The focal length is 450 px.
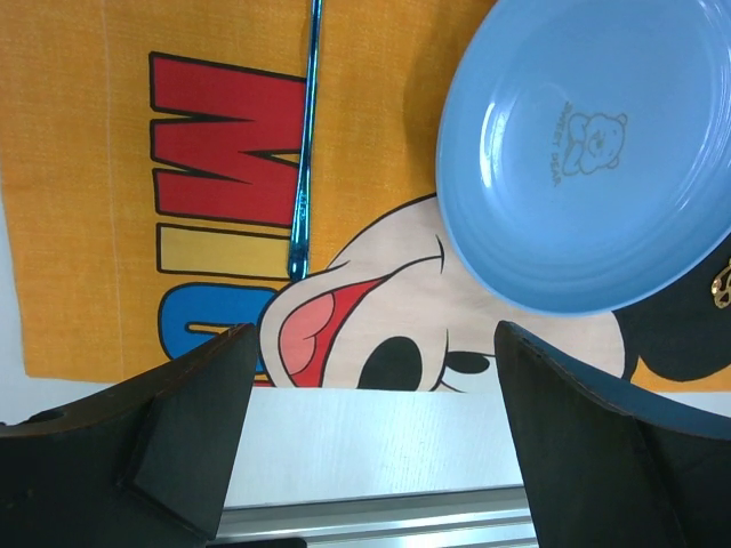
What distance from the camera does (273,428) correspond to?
296mm

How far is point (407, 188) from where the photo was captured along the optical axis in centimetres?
24.0

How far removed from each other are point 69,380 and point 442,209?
23.2 centimetres

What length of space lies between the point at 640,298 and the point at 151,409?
278 millimetres

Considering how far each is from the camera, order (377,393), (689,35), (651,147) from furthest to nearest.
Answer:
(377,393) → (651,147) → (689,35)

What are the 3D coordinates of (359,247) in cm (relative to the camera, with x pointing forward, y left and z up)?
(25.1, 0.7, 1.5)

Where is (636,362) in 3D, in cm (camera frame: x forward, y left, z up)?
(32.7, -19.6, -6.5)

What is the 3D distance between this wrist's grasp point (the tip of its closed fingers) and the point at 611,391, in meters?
0.078

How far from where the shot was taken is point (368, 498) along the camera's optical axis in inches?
13.48

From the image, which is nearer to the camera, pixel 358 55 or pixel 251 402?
pixel 358 55

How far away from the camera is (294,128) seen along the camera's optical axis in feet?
0.712

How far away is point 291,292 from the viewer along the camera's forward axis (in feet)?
0.838

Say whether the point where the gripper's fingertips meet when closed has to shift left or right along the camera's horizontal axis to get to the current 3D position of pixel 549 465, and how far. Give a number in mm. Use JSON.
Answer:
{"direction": "right", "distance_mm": 40}

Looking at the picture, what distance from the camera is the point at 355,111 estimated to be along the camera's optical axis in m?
0.218

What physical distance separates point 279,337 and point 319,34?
163 mm

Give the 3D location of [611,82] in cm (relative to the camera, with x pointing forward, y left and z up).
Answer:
(23.3, -12.7, 10.1)

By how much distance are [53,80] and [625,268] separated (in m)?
0.319

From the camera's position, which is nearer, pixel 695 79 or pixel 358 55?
pixel 358 55

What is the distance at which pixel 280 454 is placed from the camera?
1.007ft

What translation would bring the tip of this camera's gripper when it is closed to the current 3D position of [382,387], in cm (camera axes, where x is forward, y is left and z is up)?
(14.5, -0.6, -5.5)

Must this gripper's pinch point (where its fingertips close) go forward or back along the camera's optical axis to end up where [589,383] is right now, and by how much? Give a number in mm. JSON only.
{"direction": "back", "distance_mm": 58}

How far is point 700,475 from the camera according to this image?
54 millimetres

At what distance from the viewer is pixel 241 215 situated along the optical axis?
0.758 ft

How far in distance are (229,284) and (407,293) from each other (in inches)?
4.04

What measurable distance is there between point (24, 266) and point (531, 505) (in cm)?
25.0

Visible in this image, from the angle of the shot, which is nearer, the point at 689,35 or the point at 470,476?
the point at 689,35

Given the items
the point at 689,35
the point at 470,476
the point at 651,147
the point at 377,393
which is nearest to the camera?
the point at 689,35
